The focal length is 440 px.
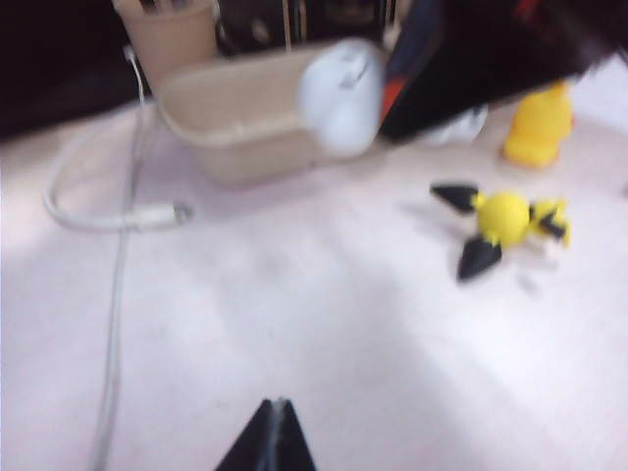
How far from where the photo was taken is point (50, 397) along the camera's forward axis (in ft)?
0.67

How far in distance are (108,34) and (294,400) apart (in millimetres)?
311

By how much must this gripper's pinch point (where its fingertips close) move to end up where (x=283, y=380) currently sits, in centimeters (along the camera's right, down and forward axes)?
(-0.9, 2.9, 11.3)

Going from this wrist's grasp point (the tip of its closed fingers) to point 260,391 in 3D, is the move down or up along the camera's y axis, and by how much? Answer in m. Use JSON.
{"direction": "down", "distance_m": 0.033}

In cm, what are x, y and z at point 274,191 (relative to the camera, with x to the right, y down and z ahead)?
(-3.4, -3.1, 31.1)

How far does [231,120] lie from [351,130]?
19.4cm

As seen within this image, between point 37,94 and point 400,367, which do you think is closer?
point 400,367

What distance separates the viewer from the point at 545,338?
0.22 meters

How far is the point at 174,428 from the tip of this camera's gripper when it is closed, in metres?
0.12

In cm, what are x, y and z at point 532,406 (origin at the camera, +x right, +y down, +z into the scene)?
(9.2, 7.5, 19.7)

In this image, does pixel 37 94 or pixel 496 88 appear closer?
pixel 496 88

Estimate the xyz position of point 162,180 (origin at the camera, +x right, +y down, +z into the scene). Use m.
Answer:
(-0.116, -0.041, 0.325)

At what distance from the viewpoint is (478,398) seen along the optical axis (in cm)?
20.0

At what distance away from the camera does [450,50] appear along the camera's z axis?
6.54 inches

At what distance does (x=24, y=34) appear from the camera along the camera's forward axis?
0.954 ft

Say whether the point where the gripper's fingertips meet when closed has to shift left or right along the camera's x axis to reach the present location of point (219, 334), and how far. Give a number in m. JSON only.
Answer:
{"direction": "left", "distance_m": 0.043}

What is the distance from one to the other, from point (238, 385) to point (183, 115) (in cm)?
21.2

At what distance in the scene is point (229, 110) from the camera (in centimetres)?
36.0

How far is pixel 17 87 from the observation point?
300mm

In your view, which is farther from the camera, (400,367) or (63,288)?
(63,288)

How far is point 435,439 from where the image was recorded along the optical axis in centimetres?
18.8

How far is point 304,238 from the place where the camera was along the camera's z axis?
276 mm

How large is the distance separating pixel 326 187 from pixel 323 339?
4.87 inches

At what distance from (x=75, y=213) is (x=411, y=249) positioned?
8.78 inches

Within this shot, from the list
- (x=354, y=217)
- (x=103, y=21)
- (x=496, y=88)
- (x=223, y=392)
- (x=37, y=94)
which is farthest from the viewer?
(x=103, y=21)

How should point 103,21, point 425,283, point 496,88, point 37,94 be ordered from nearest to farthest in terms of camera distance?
point 496,88
point 425,283
point 37,94
point 103,21

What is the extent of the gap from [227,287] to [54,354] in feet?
0.29
